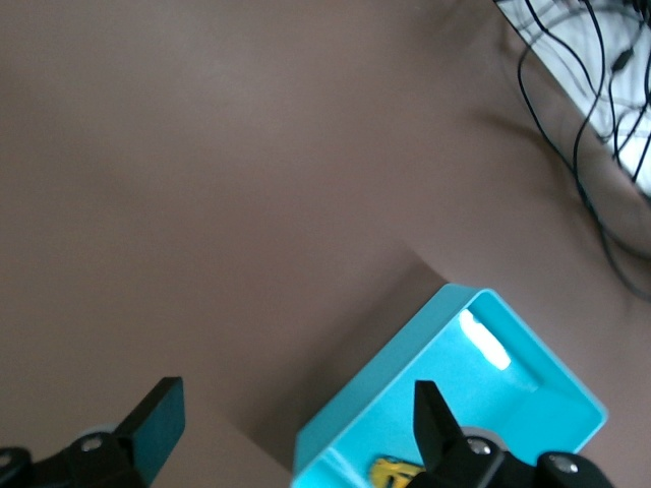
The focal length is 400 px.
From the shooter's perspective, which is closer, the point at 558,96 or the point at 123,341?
the point at 123,341

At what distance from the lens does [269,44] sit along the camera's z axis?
19.32 inches

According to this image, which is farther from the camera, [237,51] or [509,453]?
[237,51]

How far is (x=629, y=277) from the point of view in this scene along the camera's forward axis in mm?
584

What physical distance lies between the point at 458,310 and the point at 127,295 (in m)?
0.401

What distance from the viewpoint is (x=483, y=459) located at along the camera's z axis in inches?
3.89

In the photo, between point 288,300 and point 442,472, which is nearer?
point 442,472

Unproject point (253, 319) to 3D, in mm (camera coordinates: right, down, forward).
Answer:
(-97, 97, 514)

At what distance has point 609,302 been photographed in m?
0.584

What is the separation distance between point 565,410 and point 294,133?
1.676ft

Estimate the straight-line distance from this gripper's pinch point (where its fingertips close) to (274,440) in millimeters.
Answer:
424

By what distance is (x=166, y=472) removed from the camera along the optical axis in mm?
514

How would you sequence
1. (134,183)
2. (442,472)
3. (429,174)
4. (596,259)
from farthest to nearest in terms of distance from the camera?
(596,259)
(429,174)
(134,183)
(442,472)

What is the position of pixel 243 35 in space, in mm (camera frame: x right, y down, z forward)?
(-105, -262, 486)

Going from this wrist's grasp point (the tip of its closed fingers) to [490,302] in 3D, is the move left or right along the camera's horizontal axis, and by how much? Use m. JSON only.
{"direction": "right", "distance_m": 0.216}

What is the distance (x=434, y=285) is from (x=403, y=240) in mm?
78

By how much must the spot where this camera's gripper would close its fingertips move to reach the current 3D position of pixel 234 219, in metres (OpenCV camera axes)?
(-0.108, -0.094, 0.337)

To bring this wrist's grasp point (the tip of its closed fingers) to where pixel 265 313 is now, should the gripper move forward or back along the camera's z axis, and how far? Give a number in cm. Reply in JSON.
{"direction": "forward", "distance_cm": 35.2}

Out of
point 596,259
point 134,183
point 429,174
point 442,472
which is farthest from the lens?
point 596,259

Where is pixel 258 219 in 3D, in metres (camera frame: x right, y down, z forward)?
(-0.088, -0.034, 0.505)

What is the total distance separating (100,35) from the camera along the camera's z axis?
46.4 centimetres

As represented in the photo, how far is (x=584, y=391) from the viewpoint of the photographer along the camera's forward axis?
1.515 ft

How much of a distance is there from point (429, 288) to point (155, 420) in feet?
1.517

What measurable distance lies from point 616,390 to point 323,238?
0.511 metres

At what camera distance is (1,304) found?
472 mm

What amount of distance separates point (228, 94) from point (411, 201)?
273mm

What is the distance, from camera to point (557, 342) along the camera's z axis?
57.7 cm
